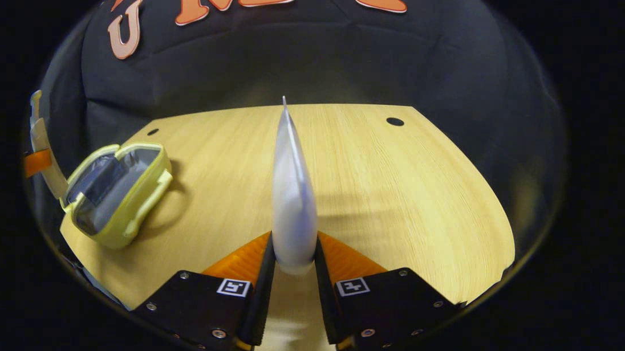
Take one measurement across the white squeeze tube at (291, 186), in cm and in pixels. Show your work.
Physical span ≈ 2.4 cm
Endpoints: (272, 186), (311, 186)
Span in the image = 311 − 272 = 39 px
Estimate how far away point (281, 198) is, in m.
0.104
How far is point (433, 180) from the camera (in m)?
0.283
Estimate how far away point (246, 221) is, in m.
0.262
